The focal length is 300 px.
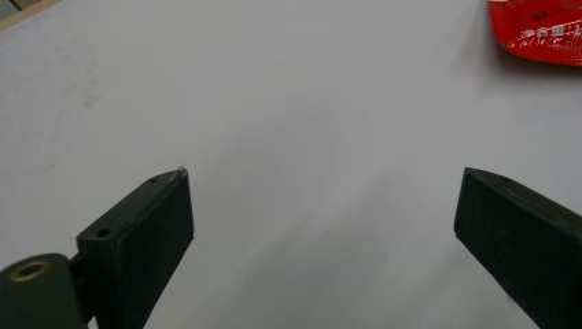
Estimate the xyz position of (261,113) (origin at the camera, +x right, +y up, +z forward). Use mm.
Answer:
(-18, 32, 184)

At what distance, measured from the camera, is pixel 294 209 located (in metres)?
0.148

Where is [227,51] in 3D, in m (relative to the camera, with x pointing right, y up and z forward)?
(-0.048, 0.084, 0.221)

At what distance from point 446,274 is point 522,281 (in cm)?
5.4

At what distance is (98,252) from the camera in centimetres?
6.1

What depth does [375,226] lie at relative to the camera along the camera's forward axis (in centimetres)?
13.6

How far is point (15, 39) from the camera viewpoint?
11.18 inches

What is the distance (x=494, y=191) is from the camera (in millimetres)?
78

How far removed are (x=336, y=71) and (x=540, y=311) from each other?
158 mm

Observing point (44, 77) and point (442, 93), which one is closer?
point (442, 93)

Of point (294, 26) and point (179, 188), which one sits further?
point (294, 26)

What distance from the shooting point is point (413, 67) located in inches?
7.18

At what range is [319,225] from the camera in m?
0.141

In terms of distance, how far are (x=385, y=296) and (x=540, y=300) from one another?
62 mm

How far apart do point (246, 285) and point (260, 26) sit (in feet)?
0.618

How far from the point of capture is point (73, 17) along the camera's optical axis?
289 mm

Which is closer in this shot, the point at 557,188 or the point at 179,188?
the point at 179,188
